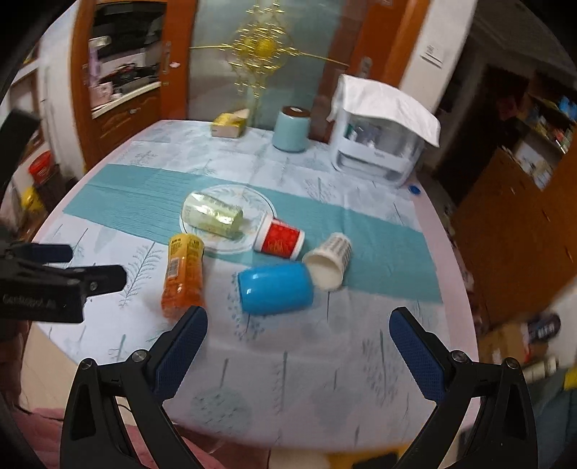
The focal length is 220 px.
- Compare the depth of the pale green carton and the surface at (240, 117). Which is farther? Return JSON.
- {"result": "surface at (240, 117)"}
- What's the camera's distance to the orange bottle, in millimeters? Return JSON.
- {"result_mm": 282}
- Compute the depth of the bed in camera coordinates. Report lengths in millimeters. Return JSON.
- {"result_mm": null}
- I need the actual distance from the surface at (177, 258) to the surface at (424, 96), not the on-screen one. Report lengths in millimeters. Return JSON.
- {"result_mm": 931}
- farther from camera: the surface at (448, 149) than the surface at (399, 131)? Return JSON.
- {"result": true}
